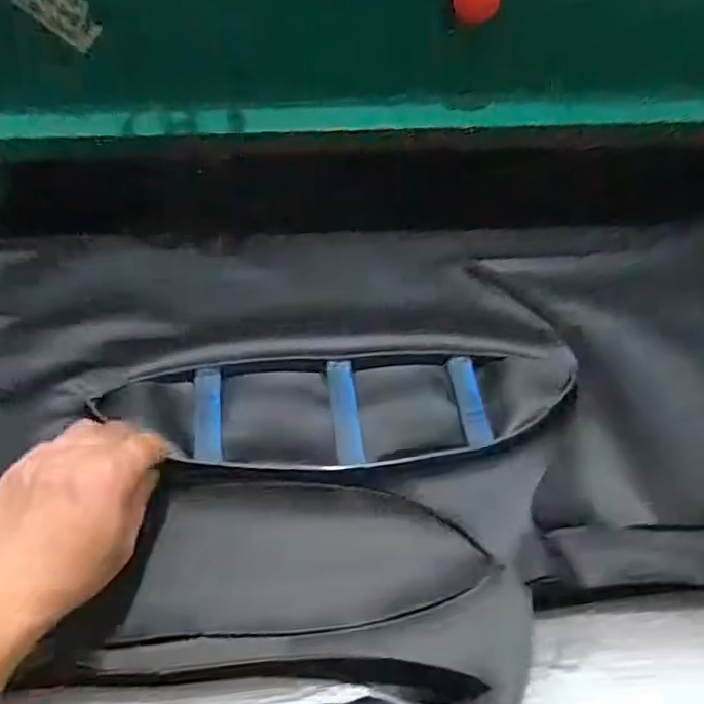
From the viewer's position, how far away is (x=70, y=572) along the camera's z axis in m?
0.324

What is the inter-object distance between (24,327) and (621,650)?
1.638 feet

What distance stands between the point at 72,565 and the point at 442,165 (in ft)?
1.632

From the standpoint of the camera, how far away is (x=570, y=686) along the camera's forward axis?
38.5 centimetres

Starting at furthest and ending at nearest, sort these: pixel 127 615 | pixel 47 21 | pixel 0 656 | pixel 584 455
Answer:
pixel 47 21, pixel 584 455, pixel 127 615, pixel 0 656

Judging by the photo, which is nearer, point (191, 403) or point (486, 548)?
point (486, 548)

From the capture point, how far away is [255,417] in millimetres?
478

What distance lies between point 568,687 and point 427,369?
23.4 centimetres

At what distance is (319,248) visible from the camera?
2.103 feet

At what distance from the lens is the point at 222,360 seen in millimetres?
510

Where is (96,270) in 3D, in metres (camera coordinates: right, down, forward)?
(-0.231, -0.074, 0.588)

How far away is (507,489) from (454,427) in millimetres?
60

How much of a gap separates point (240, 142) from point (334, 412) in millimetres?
292

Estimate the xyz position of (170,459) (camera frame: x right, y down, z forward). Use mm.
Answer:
(-121, 71, 432)

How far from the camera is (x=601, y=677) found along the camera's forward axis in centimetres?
39.1

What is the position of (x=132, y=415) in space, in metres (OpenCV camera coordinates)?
(-0.162, 0.047, 0.479)

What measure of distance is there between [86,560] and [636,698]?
0.332 m

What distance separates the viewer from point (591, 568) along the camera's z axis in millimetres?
404

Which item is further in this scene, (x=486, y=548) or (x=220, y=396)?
(x=220, y=396)

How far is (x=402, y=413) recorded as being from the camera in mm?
483

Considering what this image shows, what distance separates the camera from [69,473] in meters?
0.347

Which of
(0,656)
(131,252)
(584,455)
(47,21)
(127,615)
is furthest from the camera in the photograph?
(131,252)

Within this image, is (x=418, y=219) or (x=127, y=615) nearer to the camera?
(x=127, y=615)
